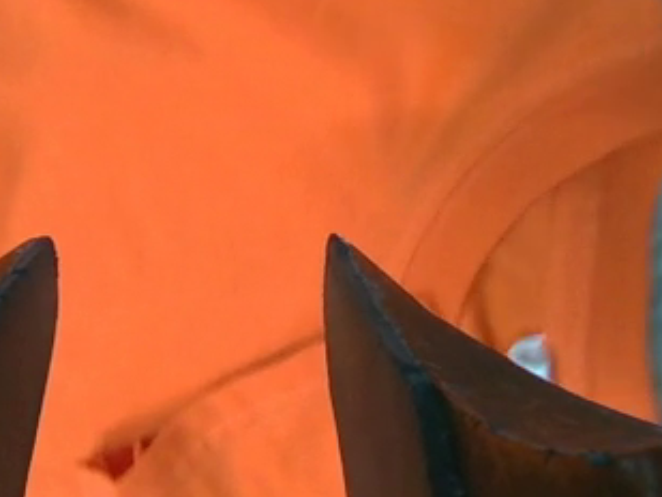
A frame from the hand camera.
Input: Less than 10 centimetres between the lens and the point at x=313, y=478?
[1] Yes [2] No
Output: 2
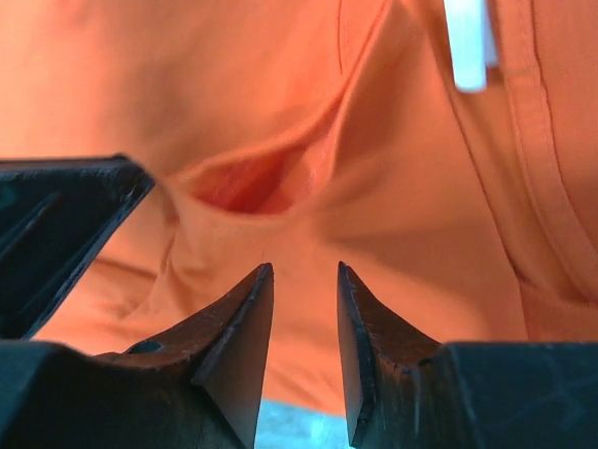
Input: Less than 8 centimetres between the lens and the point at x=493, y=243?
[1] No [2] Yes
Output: 1
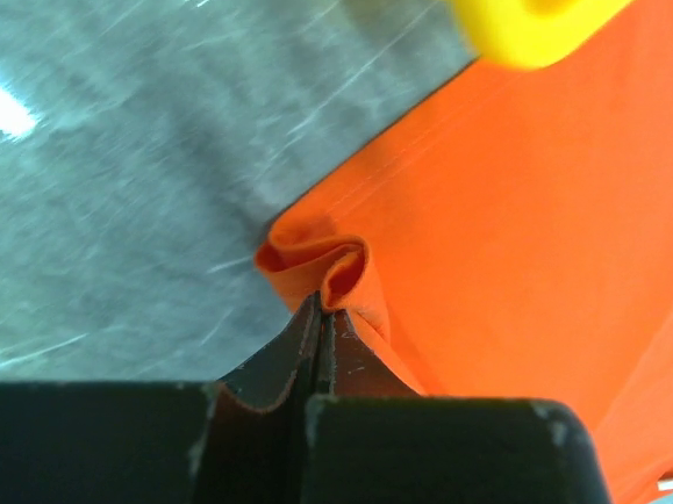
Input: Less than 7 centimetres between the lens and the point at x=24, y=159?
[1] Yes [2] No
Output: 2
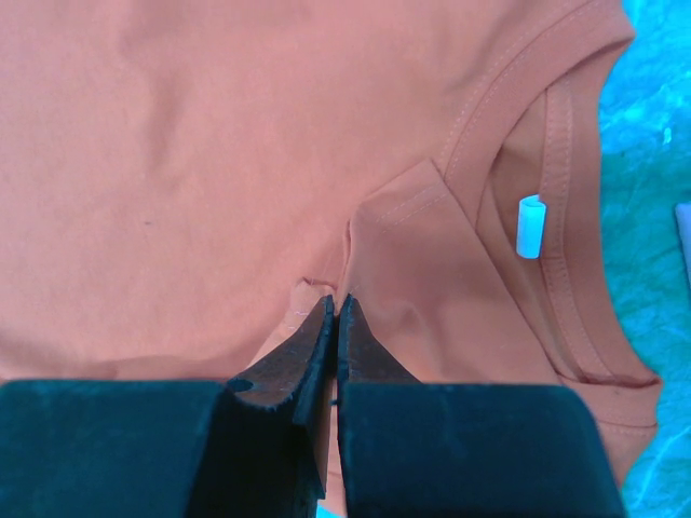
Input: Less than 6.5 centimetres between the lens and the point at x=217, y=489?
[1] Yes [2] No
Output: 1
